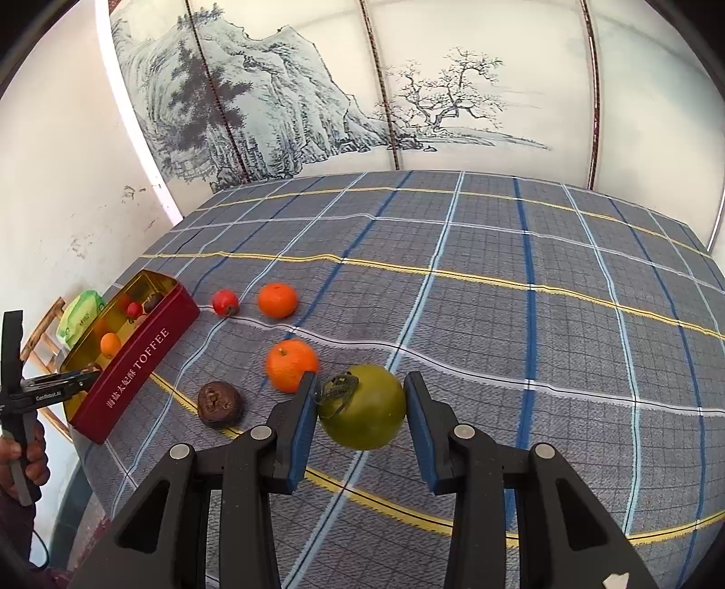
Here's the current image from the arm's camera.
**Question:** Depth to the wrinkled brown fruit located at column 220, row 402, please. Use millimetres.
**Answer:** 189 mm.

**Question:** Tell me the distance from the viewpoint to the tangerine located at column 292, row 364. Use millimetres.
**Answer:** 195 mm.

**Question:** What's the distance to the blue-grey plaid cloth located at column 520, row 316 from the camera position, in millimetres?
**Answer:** 216 mm.

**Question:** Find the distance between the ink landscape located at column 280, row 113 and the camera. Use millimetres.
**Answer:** 606 mm.

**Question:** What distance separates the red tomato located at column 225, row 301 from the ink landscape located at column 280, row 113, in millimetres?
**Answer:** 622 mm.

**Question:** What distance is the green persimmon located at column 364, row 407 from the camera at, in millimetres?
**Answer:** 101 mm.

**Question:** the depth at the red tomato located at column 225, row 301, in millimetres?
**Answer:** 282 mm.

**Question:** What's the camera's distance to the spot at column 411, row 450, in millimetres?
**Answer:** 161 mm.

